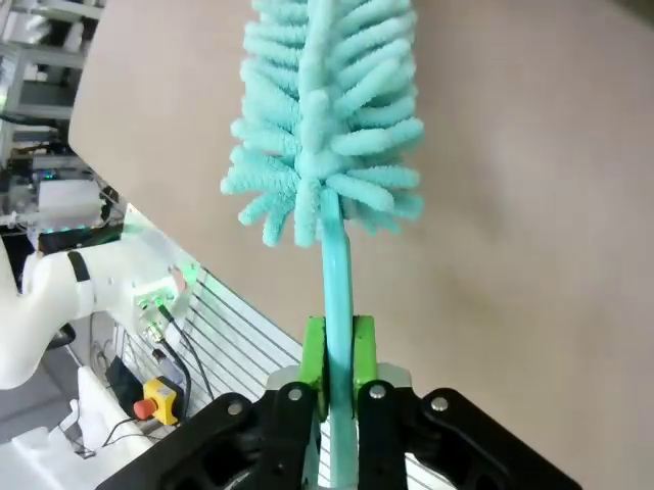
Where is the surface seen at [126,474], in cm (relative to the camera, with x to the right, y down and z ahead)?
(-4.8, 5.4, 6.8)

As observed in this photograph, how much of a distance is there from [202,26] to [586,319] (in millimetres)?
480

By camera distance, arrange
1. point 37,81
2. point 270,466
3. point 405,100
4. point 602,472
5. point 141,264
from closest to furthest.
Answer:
point 270,466, point 405,100, point 602,472, point 141,264, point 37,81

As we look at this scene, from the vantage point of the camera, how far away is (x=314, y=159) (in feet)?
0.38

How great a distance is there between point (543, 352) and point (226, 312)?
0.49 m

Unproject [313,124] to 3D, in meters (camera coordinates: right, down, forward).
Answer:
(-0.004, -0.040, 0.111)

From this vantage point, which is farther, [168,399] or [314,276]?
[168,399]

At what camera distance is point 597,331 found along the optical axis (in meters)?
0.23

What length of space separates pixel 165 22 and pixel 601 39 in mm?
483

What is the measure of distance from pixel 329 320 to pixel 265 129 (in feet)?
0.23

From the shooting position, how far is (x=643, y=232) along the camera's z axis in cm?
19.9

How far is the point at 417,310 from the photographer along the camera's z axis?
296mm

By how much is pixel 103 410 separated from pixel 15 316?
449 millimetres

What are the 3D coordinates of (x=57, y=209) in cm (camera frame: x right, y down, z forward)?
(-152.5, -24.2, 169.4)

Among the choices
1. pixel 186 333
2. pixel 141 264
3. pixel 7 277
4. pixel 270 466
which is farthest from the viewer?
pixel 186 333

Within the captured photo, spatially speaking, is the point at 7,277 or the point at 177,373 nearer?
the point at 7,277

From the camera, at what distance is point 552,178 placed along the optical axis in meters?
0.23

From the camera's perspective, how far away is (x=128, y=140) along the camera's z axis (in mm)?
444

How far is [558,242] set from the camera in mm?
234

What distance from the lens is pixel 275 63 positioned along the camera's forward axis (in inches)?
4.78

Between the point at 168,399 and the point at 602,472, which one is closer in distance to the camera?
the point at 602,472

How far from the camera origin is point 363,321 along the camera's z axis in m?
0.13

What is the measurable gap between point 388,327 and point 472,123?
18.1cm
